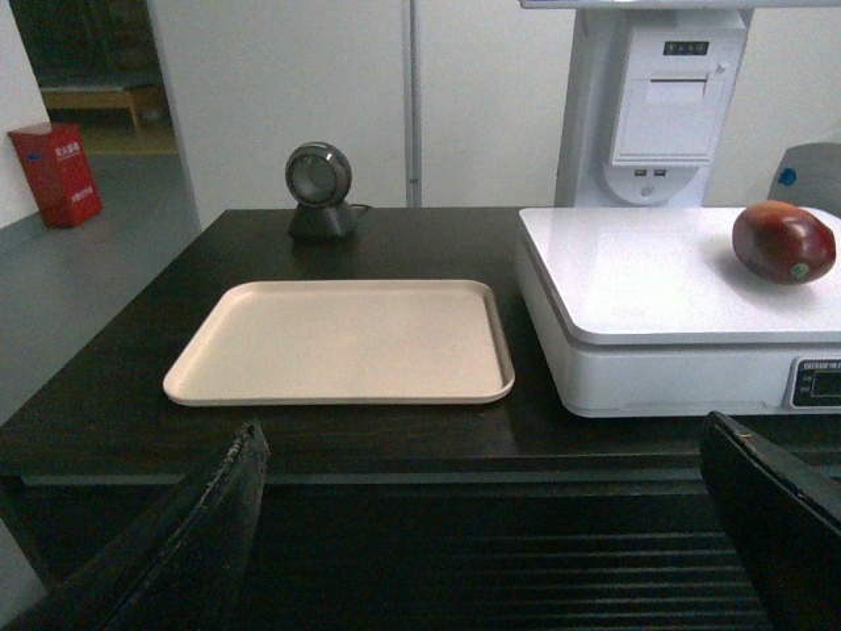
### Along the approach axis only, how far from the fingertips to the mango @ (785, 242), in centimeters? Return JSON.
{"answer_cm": 29.9}

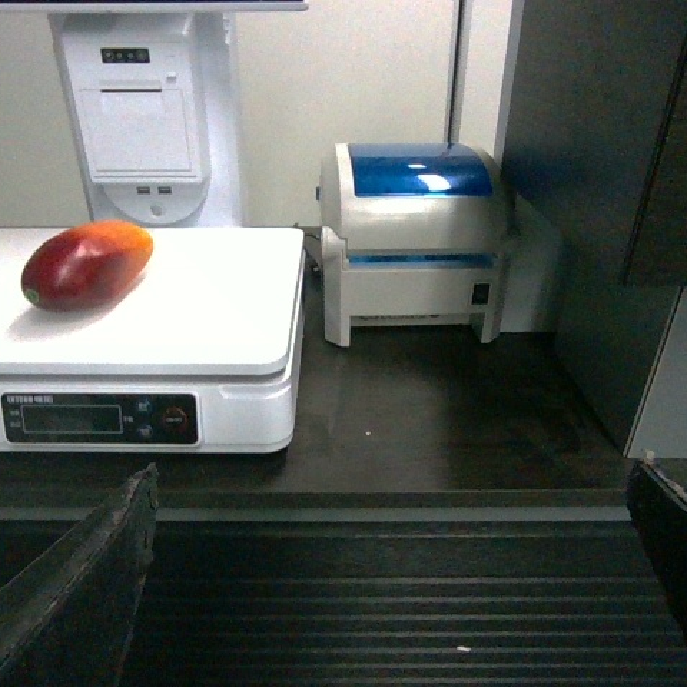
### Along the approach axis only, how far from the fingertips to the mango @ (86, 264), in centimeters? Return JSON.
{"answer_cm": 30.2}

